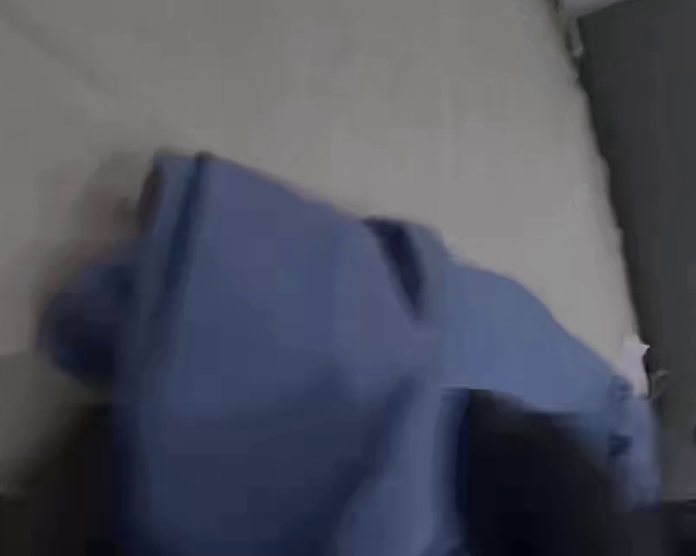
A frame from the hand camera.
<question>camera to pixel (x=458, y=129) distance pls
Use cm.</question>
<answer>It's roughly 27.0 centimetres from the lens.</answer>
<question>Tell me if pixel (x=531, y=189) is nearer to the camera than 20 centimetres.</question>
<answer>no</answer>
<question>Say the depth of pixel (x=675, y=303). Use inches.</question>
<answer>38.6 inches, roughly.</answer>
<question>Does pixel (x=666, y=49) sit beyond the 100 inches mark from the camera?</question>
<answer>no</answer>
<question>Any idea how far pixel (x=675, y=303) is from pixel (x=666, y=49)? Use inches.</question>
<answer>About 30.8 inches.</answer>
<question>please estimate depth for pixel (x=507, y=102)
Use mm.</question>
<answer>Pixel (x=507, y=102) sits about 387 millimetres away.</answer>
